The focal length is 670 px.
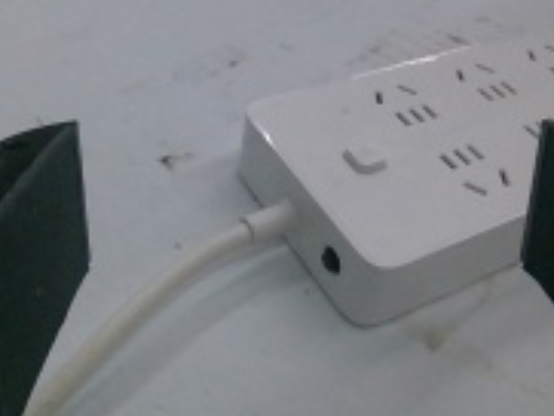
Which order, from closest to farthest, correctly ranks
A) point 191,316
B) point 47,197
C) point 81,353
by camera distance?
point 47,197 → point 81,353 → point 191,316

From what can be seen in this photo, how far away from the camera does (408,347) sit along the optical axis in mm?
213

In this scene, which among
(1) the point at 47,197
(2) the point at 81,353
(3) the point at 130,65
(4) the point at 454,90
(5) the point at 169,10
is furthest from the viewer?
(5) the point at 169,10

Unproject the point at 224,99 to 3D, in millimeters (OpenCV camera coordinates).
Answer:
(-23, -48, 291)

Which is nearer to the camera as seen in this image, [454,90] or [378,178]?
[378,178]

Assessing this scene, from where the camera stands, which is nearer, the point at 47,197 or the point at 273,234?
the point at 47,197

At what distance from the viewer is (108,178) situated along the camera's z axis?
0.249 metres

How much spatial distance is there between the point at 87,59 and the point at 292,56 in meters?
0.098

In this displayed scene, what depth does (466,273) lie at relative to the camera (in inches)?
8.80

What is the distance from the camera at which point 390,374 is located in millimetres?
205

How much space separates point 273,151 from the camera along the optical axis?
0.743 ft

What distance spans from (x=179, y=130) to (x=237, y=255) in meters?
0.071

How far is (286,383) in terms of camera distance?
0.652 feet

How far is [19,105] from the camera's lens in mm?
274

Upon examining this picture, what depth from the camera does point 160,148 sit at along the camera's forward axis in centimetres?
26.4

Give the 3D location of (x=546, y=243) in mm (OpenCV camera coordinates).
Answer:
(43, 5, 108)

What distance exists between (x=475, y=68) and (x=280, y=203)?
11.2 centimetres

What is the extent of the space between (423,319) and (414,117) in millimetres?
75

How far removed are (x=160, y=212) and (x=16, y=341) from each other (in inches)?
6.36

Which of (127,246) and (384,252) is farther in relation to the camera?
(127,246)

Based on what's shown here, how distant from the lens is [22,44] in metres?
0.305

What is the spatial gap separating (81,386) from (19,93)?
0.145 meters

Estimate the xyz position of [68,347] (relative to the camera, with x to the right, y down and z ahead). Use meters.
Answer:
(-0.062, 0.041, 0.198)
